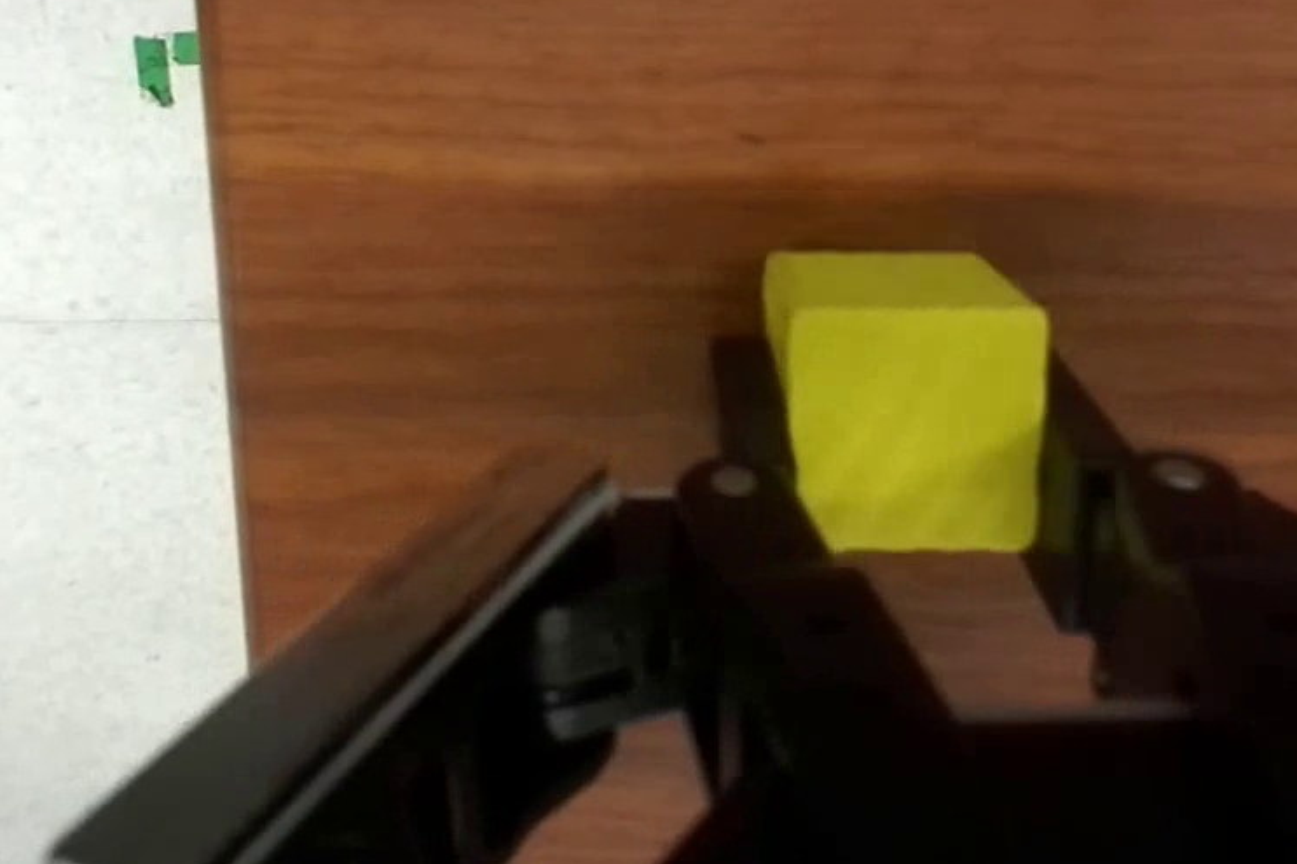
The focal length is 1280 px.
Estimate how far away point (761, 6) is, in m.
0.16
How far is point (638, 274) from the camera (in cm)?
16.9
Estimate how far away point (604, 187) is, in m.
0.17
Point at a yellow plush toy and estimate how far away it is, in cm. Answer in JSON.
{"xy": [917, 426], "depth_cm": 14.3}
